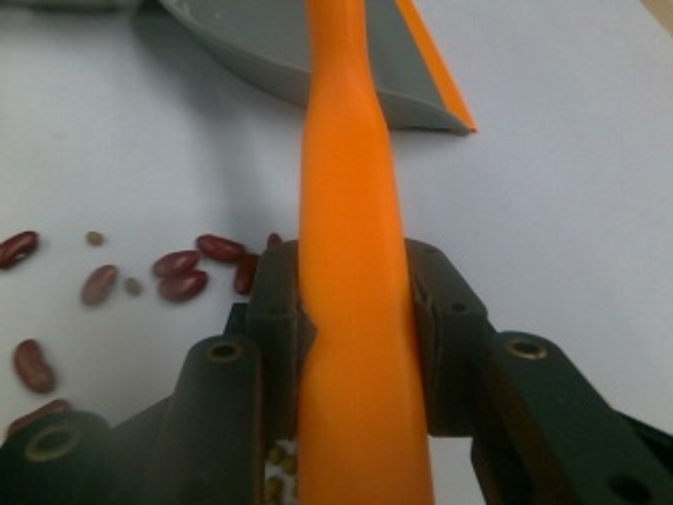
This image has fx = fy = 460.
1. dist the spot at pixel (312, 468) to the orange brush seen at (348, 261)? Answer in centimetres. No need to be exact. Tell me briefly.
About 4 centimeters, straight-line.
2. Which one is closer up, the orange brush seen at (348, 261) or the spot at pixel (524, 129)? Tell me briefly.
Going with the orange brush seen at (348, 261).
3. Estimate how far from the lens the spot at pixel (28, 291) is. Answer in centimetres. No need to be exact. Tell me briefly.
14 centimeters from the camera.
